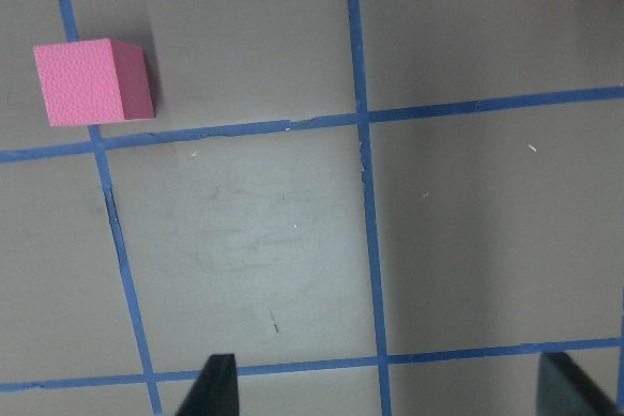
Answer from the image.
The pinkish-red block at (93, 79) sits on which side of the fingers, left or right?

That's left.

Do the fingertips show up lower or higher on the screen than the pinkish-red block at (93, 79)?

In the 2D image, the fingertips appear lower than the pinkish-red block at (93, 79).

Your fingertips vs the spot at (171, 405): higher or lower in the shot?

The fingertips are higher in the shot.

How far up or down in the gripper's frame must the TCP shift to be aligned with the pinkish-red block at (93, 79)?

You'd move 110 mm up.

